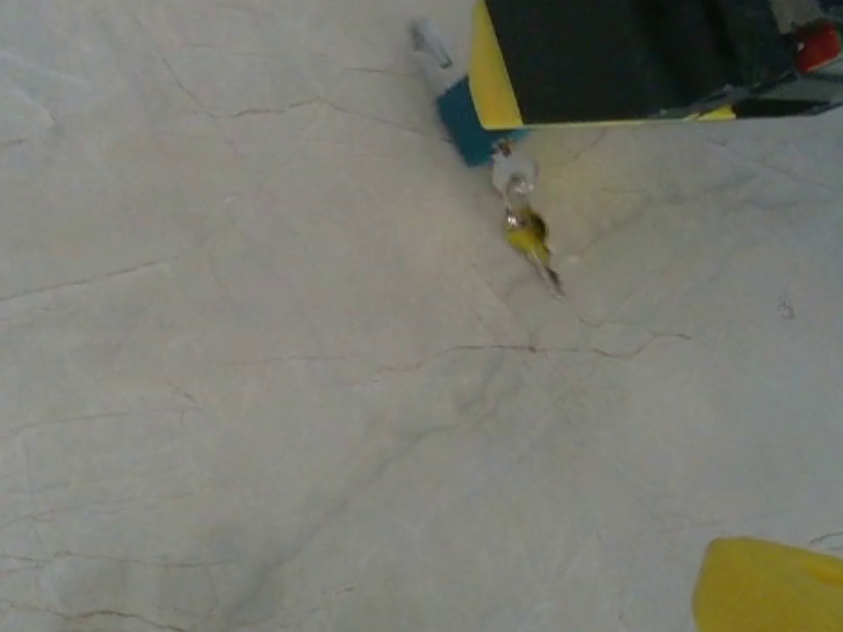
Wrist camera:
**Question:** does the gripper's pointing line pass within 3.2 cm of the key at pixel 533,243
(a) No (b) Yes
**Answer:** a

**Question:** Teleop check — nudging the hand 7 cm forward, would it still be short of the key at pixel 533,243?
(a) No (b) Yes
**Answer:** b

